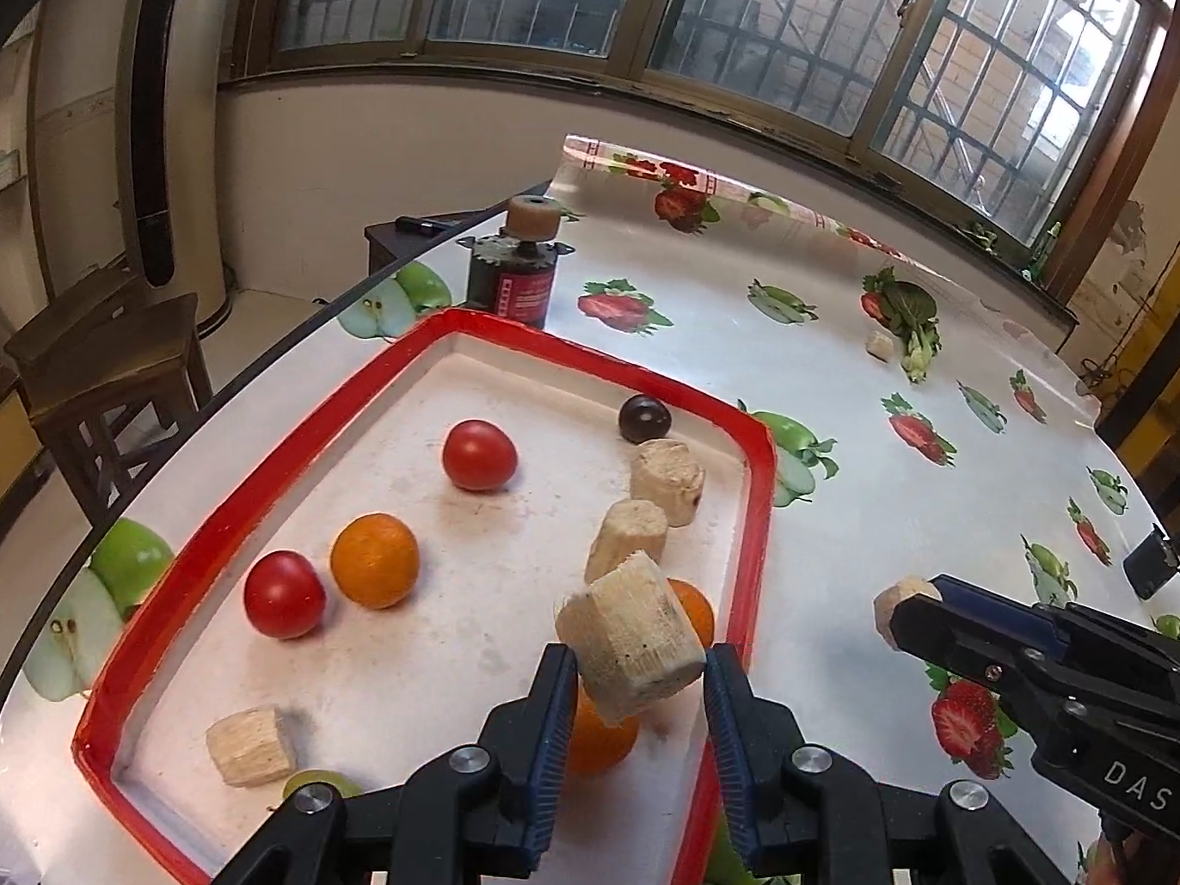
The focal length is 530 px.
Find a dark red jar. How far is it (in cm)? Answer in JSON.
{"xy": [513, 283], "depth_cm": 29.7}
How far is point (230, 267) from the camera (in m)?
1.409
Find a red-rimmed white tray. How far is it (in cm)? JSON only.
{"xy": [755, 509], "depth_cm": 26.0}
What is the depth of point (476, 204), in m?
1.236
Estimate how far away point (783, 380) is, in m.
0.386
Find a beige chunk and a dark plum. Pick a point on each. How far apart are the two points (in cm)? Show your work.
Beige chunk: at (630, 639), depth ≈ 11.3 cm
Dark plum: at (644, 420), depth ≈ 27.5 cm
Gap in the image plane ≈ 7.9 cm
Depth gap = 27.5 - 11.3 = 16.2 cm
Distance = sqrt(gap in the image plane^2 + depth gap^2) = sqrt(7.9^2 + 16.2^2) = 18.0 cm
